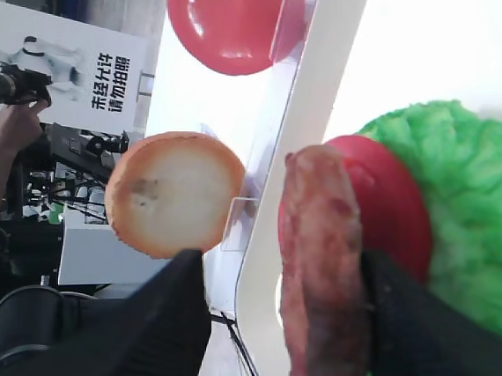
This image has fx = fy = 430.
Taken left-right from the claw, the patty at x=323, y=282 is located 1.1 cm to the right.
